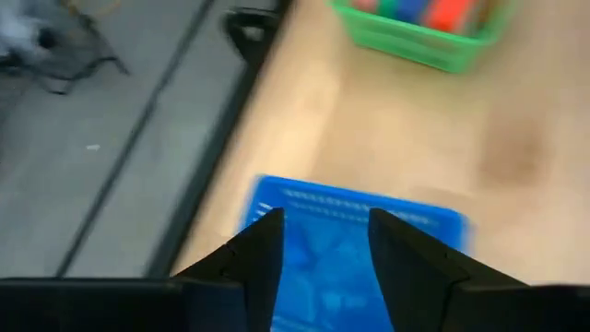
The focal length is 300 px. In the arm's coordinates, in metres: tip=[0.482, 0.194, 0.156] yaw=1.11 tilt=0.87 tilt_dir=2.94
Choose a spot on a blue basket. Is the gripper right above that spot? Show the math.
Blue basket: pixel (355, 243)
Where the gripper would land: (366, 277)
Error right in the image ≈ -0.007 m
Error up in the image ≈ 0.027 m
Image right, in the arm's axes = (cos(yaw), sin(yaw)) = (cos(1.11), sin(1.11)) = (0.445, 0.896)
Image up, in the arm's axes = (-sin(yaw), cos(yaw)) = (-0.896, 0.445)
Move = error right × image right + error up × image up = -0.007 × (0.445, 0.896) + 0.027 × (-0.896, 0.445) = (-0.027, 0.006) m
Target = tip + move = (0.482, 0.194) + (-0.027, 0.006) = (0.455, 0.200) m
Length of the move = √((-0.027)² + 0.006²) = 0.028 m
Lined up (within 0.02 m)? 0.028 ≥ 0.02, so no
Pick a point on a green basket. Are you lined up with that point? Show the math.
Green basket: pixel (415, 41)
Where the gripper would land: (366, 277)
Error right in the image ≈ 0.070 m
Error up in the image ≈ 0.197 m
Image right, in the arm's axes = (cos(yaw), sin(yaw)) = (cos(1.11), sin(1.11)) = (0.445, 0.896)
Image up, in the arm's axes = (-sin(yaw), cos(yaw)) = (-0.896, 0.445)
Move = error right × image right + error up × image up = 0.070 × (0.445, 0.896) + 0.197 × (-0.896, 0.445) = (-0.145, 0.150) m
Target = tip + move = (0.482, 0.194) + (-0.145, 0.150) = (0.337, 0.344) m
Length of the move = √((-0.145)² + 0.150²) = 0.209 m
Lined up (within 0.02 m)? 0.209 ≥ 0.02, so no
